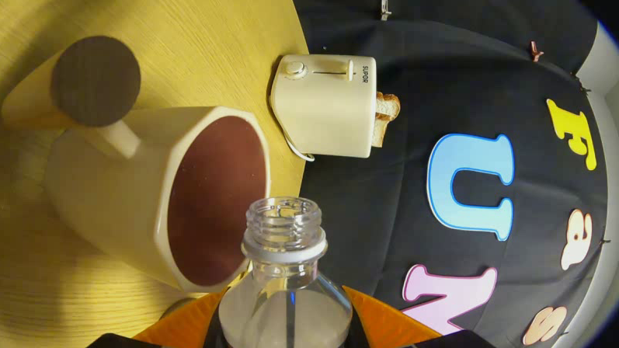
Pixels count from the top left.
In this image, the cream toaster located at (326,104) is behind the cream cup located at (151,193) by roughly 0.290 meters.
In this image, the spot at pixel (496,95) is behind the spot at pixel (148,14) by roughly 0.551 meters.
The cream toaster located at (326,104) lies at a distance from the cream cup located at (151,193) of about 0.322 meters.
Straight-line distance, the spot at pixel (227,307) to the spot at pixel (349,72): 0.356 meters.
